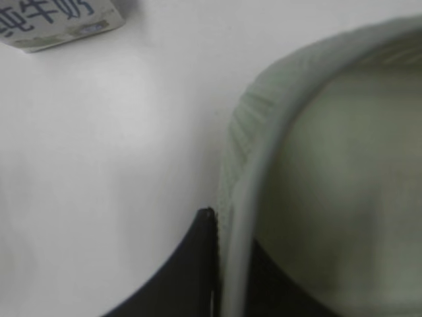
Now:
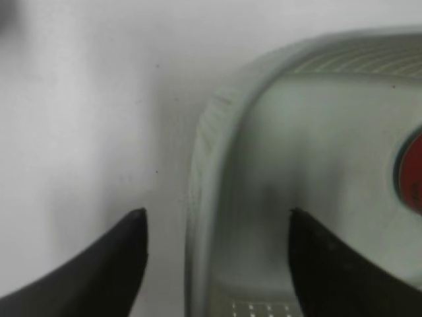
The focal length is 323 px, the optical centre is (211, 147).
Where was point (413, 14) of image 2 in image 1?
out of view
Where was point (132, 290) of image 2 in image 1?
on the gripper
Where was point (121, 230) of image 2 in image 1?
on the gripper
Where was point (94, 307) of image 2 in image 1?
on the gripper
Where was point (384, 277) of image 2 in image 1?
on the gripper
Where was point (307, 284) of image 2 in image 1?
on the gripper
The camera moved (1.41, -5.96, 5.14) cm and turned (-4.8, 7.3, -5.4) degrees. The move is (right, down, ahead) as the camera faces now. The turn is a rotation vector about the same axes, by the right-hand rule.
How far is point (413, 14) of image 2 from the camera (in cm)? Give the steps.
Match in image 1: out of view, so can't triangulate
Depth ≈ 17.4 cm
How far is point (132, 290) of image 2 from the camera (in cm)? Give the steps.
Match in image 1: it moves with the camera, so can't triangulate
Depth ≈ 10.4 cm
